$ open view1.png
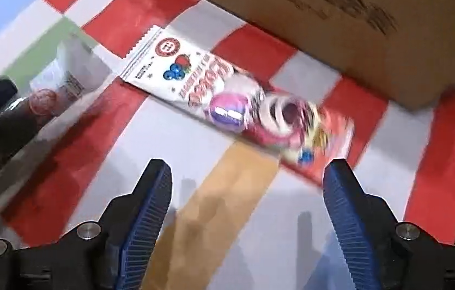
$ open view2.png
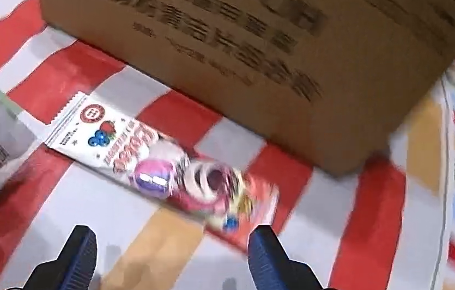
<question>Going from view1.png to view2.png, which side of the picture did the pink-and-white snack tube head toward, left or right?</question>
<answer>left</answer>
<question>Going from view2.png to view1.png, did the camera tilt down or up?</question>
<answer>down</answer>
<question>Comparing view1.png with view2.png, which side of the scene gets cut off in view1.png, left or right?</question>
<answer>right</answer>
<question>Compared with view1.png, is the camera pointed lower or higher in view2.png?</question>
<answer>higher</answer>
